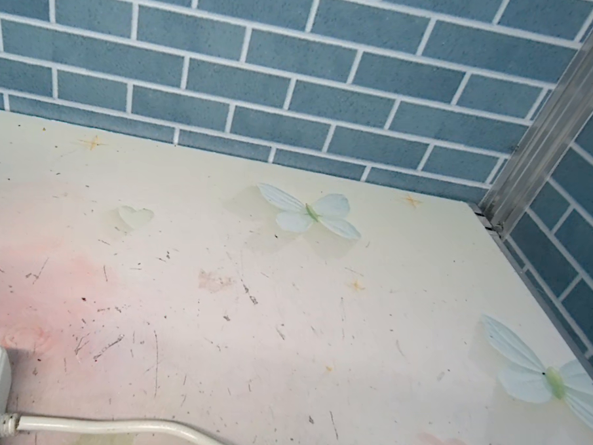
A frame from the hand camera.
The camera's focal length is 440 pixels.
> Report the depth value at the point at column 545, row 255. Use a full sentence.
The camera depth at the point at column 545, row 255 is 60.9 centimeters.
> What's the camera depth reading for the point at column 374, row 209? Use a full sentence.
In camera coordinates, the point at column 374, row 209 has a depth of 54.3 centimeters.
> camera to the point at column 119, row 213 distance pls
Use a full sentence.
From the viewpoint of this photo, the point at column 119, row 213 is 39.0 centimeters away.
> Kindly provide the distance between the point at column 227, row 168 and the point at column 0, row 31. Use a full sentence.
Measured in 3D, the distance from the point at column 227, row 168 to the point at column 0, row 31 is 30.4 centimeters.
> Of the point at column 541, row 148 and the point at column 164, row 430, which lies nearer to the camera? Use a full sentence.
Weighing the point at column 541, row 148 against the point at column 164, row 430 for camera distance, the nearer is the point at column 164, row 430.
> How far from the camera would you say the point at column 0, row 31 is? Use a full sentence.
The camera's distance to the point at column 0, row 31 comes out to 46.2 centimeters.
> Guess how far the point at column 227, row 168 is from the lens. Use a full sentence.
In camera coordinates, the point at column 227, row 168 has a depth of 51.9 centimeters.
